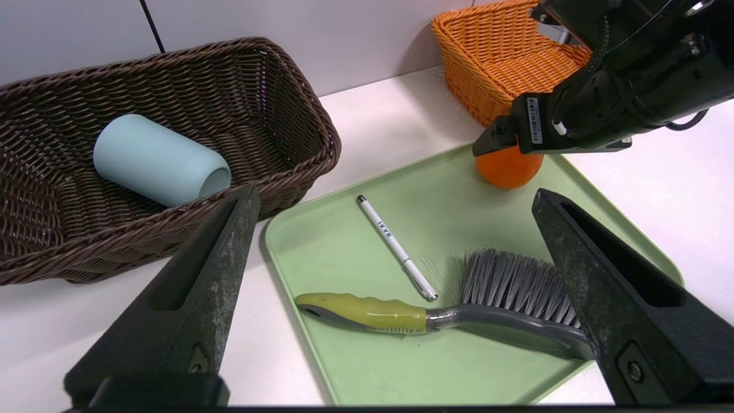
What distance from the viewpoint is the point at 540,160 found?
1.318 feet

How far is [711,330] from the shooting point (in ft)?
0.23

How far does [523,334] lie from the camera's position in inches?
12.73

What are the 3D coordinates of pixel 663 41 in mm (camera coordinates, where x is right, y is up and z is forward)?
(176, 100, 217)

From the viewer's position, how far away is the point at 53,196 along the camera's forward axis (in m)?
0.37

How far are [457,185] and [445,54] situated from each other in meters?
0.19

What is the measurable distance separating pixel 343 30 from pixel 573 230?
425mm

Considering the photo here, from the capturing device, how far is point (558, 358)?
336 millimetres

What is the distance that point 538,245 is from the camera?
0.41 metres

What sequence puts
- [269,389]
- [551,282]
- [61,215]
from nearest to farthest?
[269,389], [551,282], [61,215]

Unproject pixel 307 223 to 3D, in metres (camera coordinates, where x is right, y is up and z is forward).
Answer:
(-0.064, -0.016, 0.395)

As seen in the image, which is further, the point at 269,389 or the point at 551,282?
the point at 551,282

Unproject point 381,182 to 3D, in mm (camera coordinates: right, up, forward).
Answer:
(17, 31, 433)

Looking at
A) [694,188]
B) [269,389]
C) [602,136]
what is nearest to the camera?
[602,136]

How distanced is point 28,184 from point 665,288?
0.47 m

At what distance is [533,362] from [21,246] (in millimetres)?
451

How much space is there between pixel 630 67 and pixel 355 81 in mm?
356

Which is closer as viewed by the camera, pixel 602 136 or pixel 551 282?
pixel 602 136

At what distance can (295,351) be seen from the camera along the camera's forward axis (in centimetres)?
32.3

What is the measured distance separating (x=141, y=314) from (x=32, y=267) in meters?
0.26

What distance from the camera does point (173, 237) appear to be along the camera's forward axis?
0.32 metres

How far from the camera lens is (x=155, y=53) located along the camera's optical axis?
36.8cm
